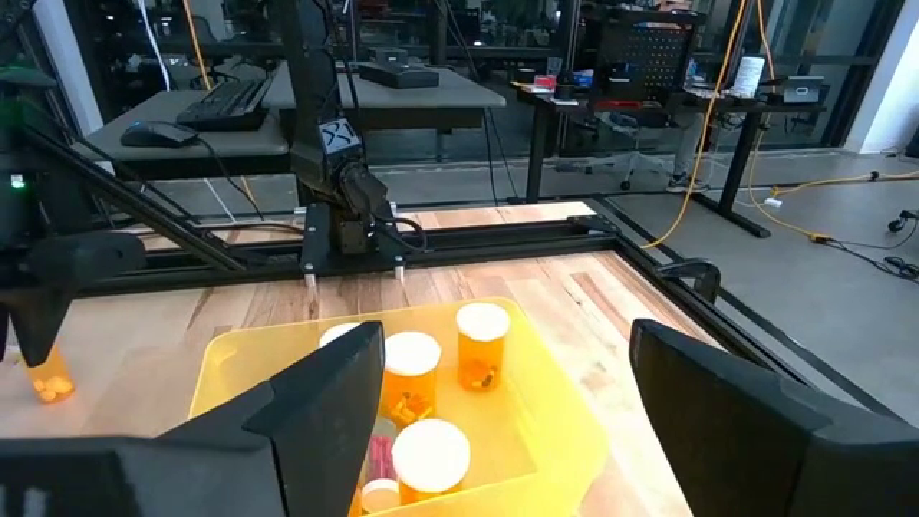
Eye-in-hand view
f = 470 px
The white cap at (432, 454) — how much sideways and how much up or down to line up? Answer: 3.1 cm left and 14.2 cm down, roughly.
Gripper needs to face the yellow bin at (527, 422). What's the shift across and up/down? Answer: 3.6 cm right and 19.8 cm down to line up with the yellow bin.
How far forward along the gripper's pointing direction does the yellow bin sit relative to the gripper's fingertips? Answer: It's 20.6 cm.
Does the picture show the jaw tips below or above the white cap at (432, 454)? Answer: The jaw tips appear above the white cap at (432, 454) in the picture.
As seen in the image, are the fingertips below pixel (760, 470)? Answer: No.
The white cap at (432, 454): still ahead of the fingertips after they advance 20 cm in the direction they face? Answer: No
